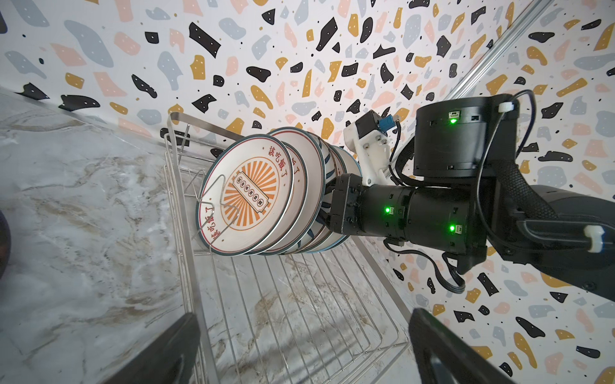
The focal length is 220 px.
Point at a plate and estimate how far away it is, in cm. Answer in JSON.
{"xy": [246, 188], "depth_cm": 33.2}
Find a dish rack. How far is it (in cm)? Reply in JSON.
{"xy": [299, 317], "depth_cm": 35.0}
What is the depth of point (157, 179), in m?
0.365
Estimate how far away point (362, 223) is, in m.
0.250
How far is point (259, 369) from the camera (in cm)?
26.5
